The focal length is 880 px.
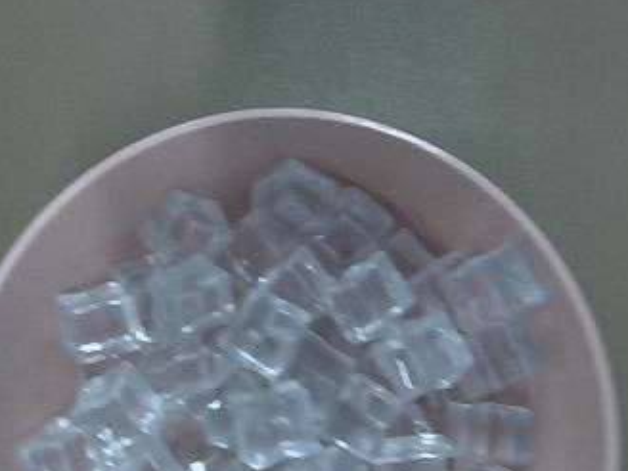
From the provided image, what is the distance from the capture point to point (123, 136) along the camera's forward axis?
0.393 meters

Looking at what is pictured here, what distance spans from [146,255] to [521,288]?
13.3 centimetres

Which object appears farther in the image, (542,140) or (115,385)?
(542,140)

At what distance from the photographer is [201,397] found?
0.298m

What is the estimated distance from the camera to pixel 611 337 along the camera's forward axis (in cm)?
36.4

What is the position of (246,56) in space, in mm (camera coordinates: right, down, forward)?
(-30, -80, 401)

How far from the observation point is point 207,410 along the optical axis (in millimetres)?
294

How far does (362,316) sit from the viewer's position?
12.13 inches

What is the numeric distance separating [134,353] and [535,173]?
18.7cm

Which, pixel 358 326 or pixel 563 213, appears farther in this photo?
pixel 563 213

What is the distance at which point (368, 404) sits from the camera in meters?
0.297

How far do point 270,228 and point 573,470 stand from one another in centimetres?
13.1

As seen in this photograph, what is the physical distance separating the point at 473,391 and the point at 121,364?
0.123 metres

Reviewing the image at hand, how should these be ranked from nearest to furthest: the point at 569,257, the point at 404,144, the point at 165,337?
1. the point at 404,144
2. the point at 165,337
3. the point at 569,257

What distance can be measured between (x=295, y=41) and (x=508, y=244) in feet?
0.535

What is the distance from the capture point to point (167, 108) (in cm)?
39.6

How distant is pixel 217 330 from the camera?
30.9 cm

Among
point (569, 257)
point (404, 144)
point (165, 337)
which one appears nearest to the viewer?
point (404, 144)

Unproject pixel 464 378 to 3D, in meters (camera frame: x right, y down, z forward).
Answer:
(0.052, 0.050, 0.305)

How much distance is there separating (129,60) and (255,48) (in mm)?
57

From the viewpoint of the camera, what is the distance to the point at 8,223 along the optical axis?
15.14 inches

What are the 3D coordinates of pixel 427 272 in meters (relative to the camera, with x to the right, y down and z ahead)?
(0.040, 0.013, 0.307)

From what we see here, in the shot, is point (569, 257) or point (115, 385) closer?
point (115, 385)
